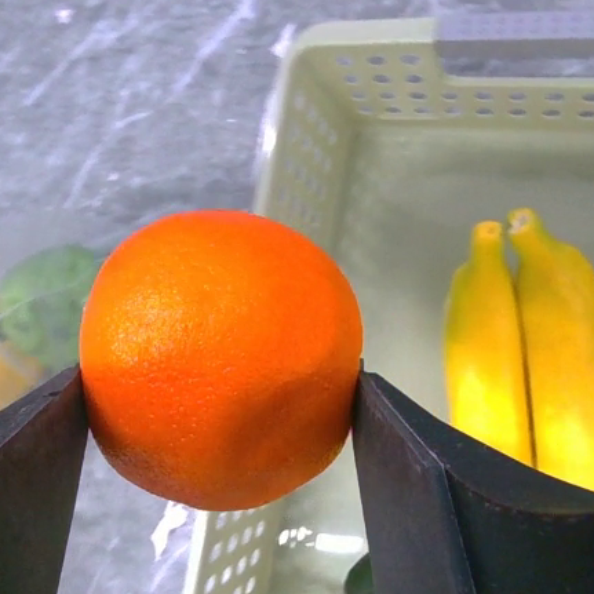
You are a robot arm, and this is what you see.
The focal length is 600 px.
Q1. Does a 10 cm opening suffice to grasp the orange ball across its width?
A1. Yep.

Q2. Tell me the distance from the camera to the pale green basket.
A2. 29.4 cm.

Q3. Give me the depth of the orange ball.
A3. 12.2 cm.

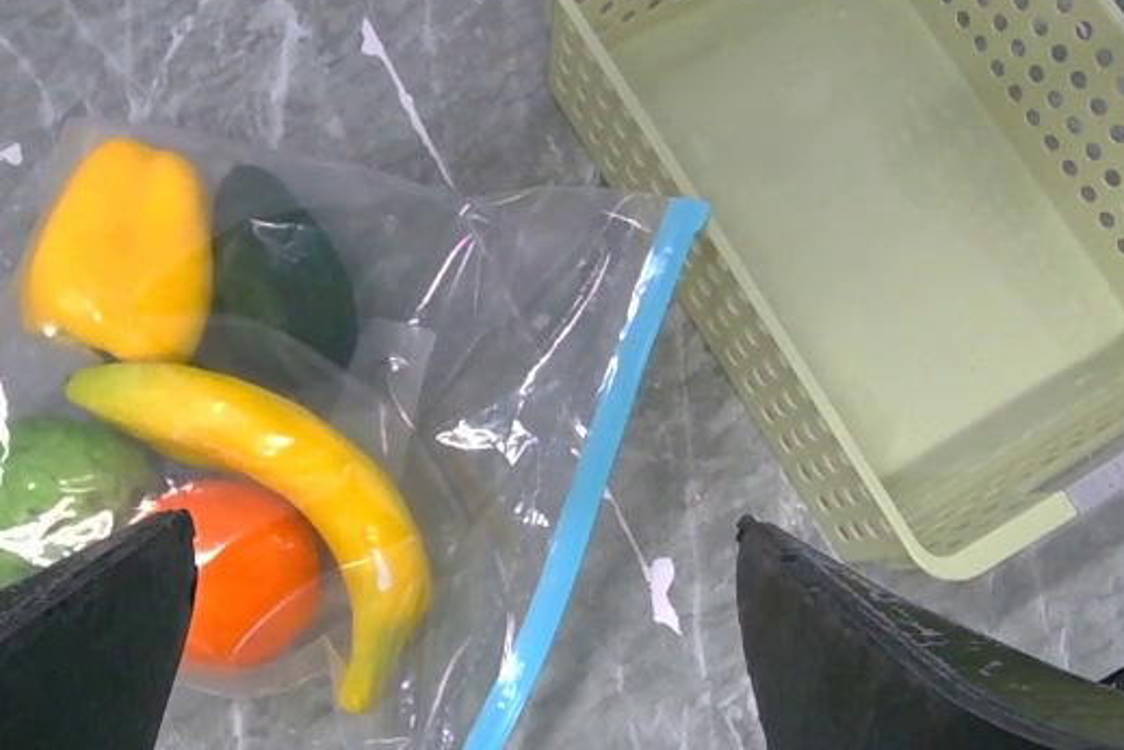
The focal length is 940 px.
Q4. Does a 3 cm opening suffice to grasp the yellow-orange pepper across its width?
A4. Nope.

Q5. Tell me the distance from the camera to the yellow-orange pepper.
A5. 35.2 cm.

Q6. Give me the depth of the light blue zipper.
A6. 36.1 cm.

